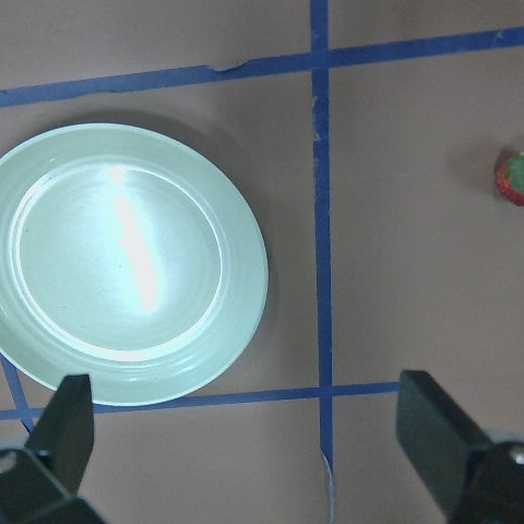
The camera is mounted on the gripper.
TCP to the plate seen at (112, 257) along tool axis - 0.185 m
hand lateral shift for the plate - Left by 0.079 m
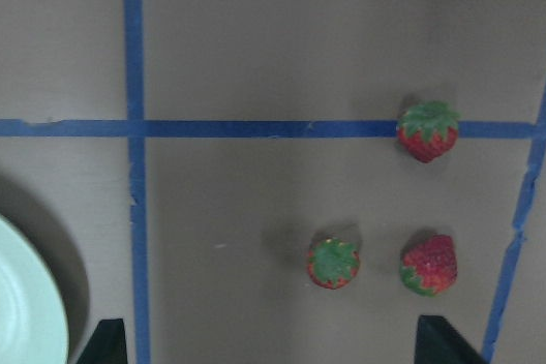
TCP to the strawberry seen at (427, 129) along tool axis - 0.112 m
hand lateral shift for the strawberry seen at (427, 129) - Right by 0.087 m
